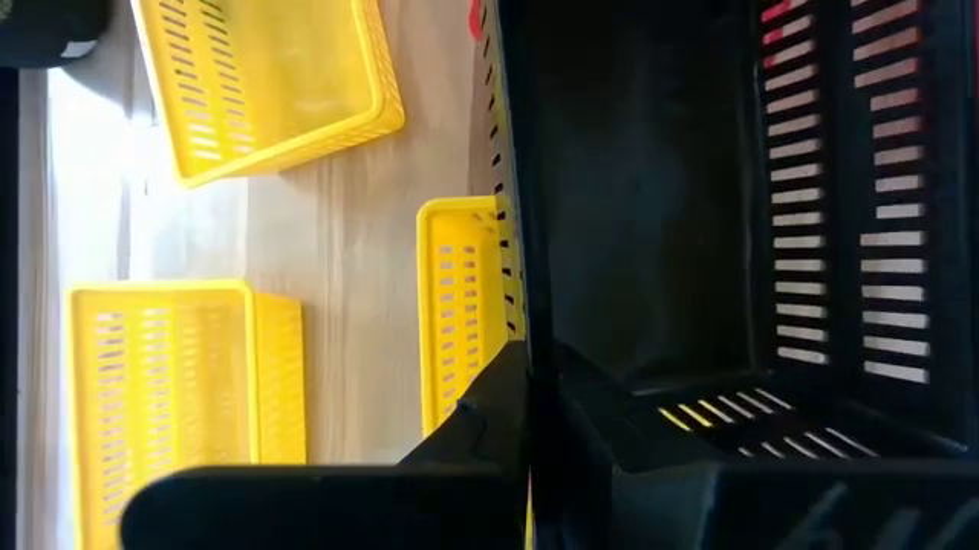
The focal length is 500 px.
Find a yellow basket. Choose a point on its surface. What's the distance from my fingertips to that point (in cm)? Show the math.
Where the fingertips would meet: pixel (539, 366), depth ≈ 11.0 cm
Yellow basket: pixel (188, 396), depth ≈ 30.4 cm
Ahead = object depth − fingertip depth = 30.4 − 11.0 = 19.4 cm
Right of the fingertips ≈ -19.8 cm
Down from the fingertips ≈ 5.3 cm
Distance = √(ahead² + right² + down²) = √(19.4² + (-19.8)² + 5.3²) = 28.2 cm
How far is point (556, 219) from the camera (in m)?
0.170
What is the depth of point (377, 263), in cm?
27.3
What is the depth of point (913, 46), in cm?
15.7
